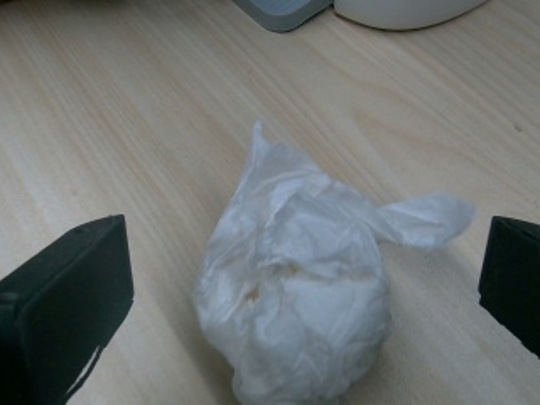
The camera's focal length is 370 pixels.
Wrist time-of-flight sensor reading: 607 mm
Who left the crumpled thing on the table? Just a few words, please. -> Can't tell from the photo.
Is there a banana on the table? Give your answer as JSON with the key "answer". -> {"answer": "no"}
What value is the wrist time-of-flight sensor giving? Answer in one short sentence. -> The wrist time-of-flight sensor reads 607 mm.
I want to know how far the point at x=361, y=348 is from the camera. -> The camera is 92 mm from the point at x=361, y=348.
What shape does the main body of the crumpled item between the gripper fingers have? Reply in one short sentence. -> It is a roughly rounded, lumpy bundle with pointed ends sticking out.
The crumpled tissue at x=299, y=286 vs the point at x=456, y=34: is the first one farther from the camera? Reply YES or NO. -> NO
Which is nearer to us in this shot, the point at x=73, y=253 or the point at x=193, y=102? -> The point at x=73, y=253.
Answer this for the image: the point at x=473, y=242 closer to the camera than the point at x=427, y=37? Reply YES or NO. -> YES
